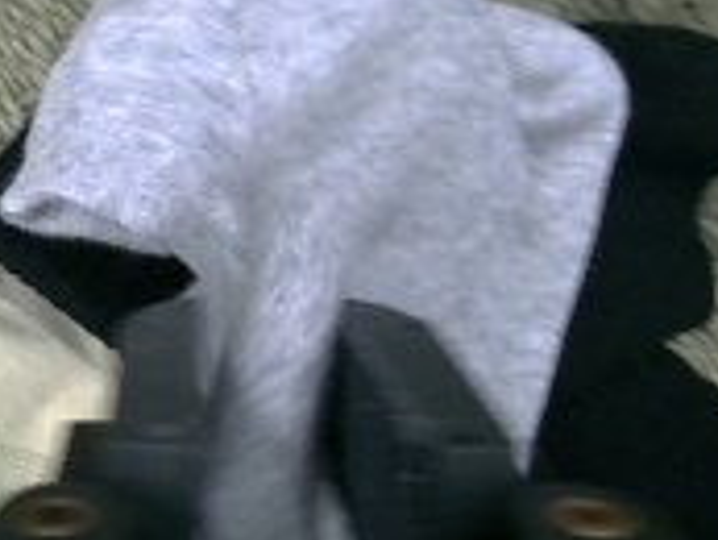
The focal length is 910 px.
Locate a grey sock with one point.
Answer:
[309,135]

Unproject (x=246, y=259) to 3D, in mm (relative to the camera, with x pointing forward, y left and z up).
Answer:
(104, 13, 1)

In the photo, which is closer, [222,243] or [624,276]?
[222,243]

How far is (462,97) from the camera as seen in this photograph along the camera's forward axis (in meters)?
0.114

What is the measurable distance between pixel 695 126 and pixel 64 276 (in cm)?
10.7

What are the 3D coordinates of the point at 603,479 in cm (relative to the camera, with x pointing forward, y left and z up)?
(17.1, -4.3, -3.8)

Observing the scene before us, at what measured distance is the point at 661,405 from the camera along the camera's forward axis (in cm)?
17.8

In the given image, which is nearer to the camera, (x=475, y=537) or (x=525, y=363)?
(x=475, y=537)

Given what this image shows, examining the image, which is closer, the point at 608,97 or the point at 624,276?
the point at 608,97

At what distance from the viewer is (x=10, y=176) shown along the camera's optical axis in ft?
0.470

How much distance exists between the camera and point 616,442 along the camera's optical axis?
0.570ft

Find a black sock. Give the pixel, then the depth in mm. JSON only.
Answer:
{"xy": [661, 238], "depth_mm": 170}

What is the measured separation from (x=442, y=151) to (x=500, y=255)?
22mm

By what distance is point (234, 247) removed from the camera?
0.341ft

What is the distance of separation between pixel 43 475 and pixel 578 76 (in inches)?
4.04

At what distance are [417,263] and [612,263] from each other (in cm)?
5.7

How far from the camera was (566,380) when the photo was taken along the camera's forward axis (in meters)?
0.163

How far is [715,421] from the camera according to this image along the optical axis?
18.2 centimetres

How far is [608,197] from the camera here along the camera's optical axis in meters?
0.166
